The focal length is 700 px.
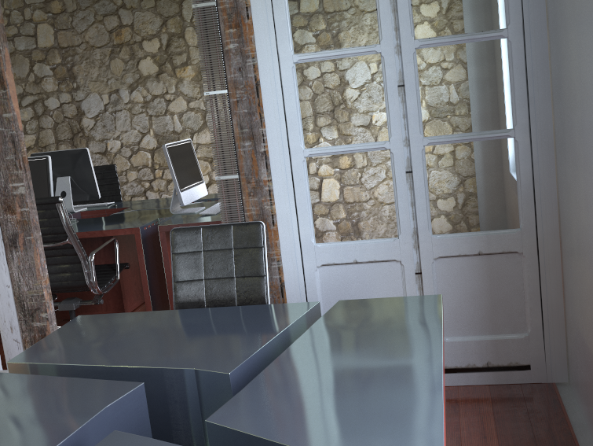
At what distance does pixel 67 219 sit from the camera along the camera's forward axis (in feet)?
13.1

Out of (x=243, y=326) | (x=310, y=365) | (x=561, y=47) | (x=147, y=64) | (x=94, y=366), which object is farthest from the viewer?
(x=147, y=64)

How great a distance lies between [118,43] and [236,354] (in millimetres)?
4885

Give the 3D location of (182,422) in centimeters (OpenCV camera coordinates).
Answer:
(-35, 61, 217)

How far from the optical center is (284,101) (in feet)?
10.4

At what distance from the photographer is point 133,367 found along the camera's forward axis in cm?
219

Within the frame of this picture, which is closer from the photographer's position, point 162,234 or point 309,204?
point 309,204

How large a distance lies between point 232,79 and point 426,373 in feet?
6.00

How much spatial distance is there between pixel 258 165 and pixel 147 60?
3.52m

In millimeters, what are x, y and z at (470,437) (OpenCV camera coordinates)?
(701, 864, 2806)

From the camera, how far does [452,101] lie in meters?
3.04

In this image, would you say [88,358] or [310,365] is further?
[88,358]

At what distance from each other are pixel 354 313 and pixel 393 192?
0.90 metres

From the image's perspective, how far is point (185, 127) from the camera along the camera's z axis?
641 cm

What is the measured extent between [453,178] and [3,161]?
2270mm

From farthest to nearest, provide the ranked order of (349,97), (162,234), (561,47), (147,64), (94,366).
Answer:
(147,64) > (162,234) > (349,97) > (561,47) > (94,366)

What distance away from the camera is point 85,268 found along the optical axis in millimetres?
4121

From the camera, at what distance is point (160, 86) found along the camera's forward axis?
20.9 ft

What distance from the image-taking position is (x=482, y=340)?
322 cm

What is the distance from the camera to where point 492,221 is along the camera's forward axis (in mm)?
3114

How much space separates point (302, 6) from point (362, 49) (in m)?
0.33

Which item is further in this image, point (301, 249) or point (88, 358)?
point (301, 249)

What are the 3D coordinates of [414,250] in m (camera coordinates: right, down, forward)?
(0.55, 0.13, 3.22)
